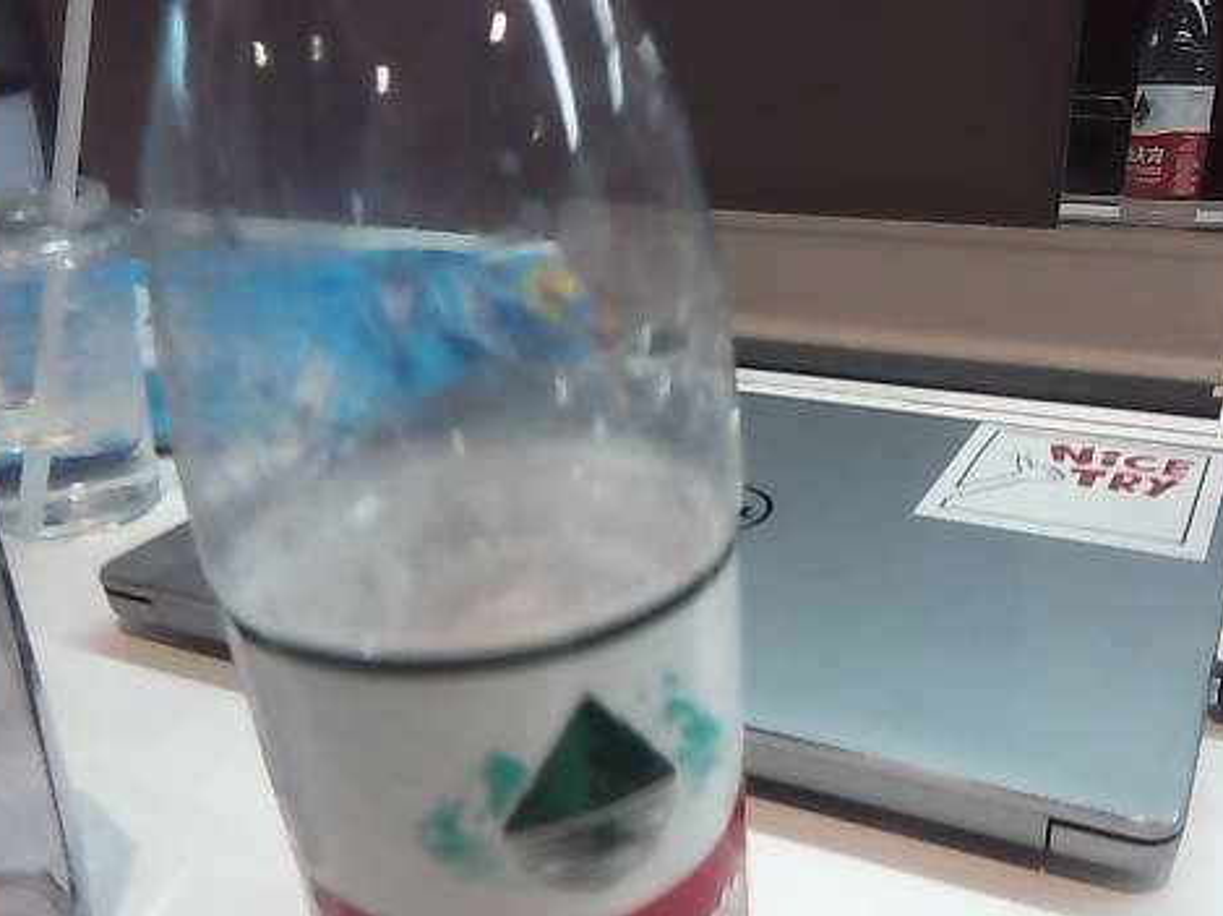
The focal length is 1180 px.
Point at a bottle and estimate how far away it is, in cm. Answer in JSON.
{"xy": [444, 353], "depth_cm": 11.4}
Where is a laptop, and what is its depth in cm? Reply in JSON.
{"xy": [984, 601], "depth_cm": 33.6}
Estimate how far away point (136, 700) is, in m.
0.34
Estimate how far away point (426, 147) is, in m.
0.11
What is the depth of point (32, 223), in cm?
39.8
